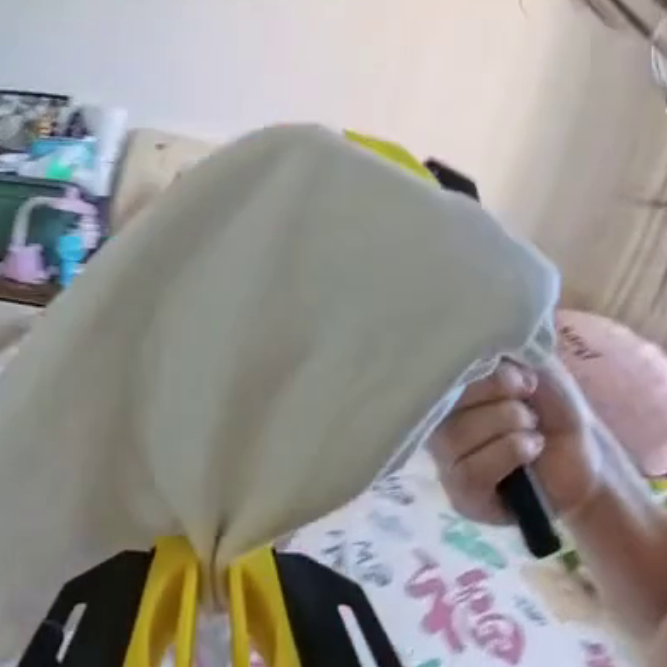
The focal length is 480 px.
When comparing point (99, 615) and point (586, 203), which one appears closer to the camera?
point (99, 615)

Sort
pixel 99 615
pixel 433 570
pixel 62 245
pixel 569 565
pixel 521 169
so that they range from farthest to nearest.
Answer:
pixel 521 169 > pixel 62 245 > pixel 569 565 > pixel 433 570 > pixel 99 615

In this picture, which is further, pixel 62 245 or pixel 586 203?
pixel 586 203

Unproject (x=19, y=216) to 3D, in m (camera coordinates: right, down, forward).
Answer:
(-0.886, -0.423, 1.257)

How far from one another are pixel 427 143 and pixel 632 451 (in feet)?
4.294

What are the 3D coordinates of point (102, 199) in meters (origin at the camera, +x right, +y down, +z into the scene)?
(-0.743, -0.507, 1.543)

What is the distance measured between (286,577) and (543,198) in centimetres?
213.4

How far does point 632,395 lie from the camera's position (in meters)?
1.079

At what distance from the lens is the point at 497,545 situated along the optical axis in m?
0.824

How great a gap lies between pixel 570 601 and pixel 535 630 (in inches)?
7.69

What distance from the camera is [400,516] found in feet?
2.542

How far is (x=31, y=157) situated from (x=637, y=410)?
1.809 meters

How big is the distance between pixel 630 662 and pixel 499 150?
176.8 cm

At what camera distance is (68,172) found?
1324 millimetres

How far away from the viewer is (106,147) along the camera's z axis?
1519 mm

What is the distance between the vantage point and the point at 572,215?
1.953 m

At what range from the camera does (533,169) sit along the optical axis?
75.09 inches

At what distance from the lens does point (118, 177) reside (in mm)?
1585

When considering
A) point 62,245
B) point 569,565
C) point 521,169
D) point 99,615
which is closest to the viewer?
point 99,615

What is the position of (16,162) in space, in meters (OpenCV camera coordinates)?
(-0.926, -0.628, 1.305)

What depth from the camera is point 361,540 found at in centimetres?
66.0

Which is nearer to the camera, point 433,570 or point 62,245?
point 433,570
